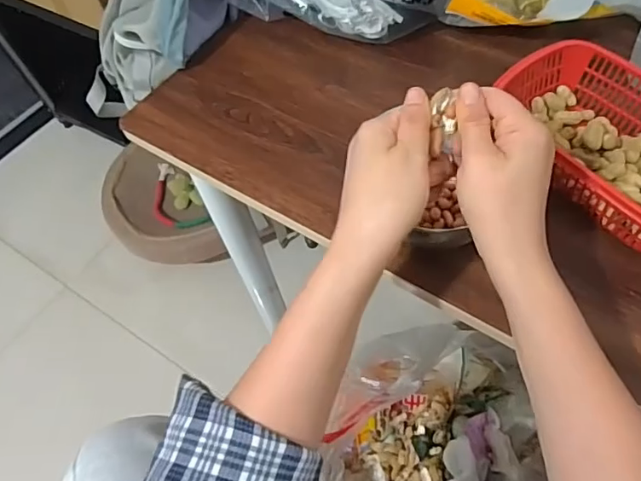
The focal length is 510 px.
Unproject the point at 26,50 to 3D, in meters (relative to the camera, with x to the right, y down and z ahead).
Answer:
(-0.715, -0.473, 1.243)

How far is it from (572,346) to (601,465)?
0.211 ft

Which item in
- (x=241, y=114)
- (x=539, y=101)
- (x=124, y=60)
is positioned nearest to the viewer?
(x=539, y=101)

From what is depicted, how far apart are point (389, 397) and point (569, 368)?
0.32m

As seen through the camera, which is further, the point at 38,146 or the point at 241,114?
the point at 38,146

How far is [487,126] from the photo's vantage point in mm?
308

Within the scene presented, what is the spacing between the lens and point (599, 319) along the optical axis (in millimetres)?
383

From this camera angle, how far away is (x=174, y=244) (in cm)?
114.8

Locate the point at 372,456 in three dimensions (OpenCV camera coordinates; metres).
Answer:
(0.078, 0.302, 0.771)

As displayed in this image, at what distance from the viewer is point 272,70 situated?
544mm

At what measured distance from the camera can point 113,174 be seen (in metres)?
1.18

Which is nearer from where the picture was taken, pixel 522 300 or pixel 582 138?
pixel 522 300

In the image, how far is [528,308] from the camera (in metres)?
0.30

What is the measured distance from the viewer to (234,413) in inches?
11.92

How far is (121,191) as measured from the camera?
1.17 meters

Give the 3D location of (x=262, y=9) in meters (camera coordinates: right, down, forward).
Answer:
(-0.067, -0.273, 0.572)

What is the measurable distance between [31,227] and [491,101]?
129.7cm

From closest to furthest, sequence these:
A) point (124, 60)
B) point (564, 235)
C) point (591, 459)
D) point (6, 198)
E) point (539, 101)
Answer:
1. point (591, 459)
2. point (564, 235)
3. point (539, 101)
4. point (124, 60)
5. point (6, 198)

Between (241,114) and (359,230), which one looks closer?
(359,230)

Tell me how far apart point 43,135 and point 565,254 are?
4.713ft

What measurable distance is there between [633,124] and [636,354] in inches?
8.28

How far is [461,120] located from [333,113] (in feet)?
0.69

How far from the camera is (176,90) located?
0.54 m
